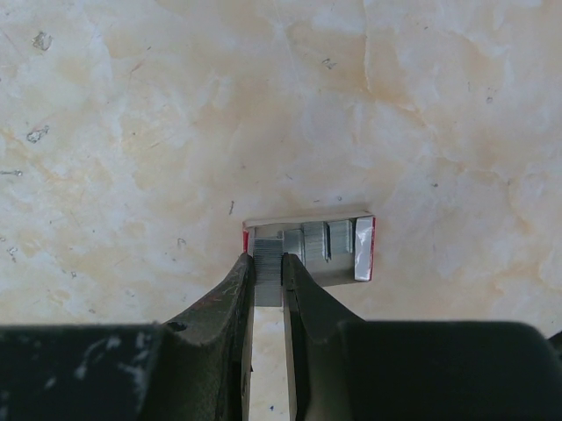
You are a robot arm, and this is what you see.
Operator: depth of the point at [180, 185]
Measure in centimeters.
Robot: roughly 16.5 centimeters
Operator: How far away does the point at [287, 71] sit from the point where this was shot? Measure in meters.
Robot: roughly 0.159 meters
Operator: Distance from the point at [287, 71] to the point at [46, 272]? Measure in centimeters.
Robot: roughly 15.1 centimeters
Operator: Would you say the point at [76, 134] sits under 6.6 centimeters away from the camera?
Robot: no
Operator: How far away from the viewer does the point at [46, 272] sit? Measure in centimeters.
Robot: roughly 16.7 centimeters
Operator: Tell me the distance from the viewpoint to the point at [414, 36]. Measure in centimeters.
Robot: roughly 16.3 centimeters
